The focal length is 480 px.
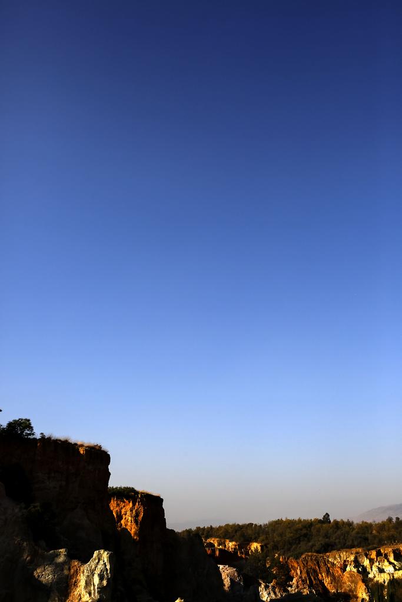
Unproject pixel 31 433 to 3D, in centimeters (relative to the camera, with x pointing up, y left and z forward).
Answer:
(-810, 1034, 2941)

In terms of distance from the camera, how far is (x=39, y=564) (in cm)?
2155

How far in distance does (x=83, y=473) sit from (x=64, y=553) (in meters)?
8.66

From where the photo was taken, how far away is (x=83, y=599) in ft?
67.8

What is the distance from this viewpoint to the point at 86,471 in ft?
102

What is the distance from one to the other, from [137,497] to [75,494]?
12.2 m

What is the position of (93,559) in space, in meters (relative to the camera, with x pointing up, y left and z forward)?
(-11.65, 4.85, 21.70)

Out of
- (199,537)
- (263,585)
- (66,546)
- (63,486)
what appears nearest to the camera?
(66,546)

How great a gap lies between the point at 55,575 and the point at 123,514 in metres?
19.0

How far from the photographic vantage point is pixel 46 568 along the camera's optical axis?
70.5ft

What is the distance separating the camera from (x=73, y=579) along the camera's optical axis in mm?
21344

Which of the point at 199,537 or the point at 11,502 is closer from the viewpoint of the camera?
the point at 11,502

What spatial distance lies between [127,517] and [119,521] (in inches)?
26.8

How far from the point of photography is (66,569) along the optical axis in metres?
21.6

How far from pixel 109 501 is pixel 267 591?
49919 millimetres

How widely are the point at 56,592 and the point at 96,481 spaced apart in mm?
10522

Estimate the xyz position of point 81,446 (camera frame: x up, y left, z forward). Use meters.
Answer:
(-9.66, 7.93, 31.98)

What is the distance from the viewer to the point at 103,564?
21.5 metres

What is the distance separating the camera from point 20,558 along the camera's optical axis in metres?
21.4

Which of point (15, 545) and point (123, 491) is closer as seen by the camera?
point (15, 545)

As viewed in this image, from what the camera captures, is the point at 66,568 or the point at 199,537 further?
the point at 199,537

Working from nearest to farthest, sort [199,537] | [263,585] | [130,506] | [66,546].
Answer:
[66,546] < [130,506] < [199,537] < [263,585]

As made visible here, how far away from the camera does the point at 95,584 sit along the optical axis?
20969 mm
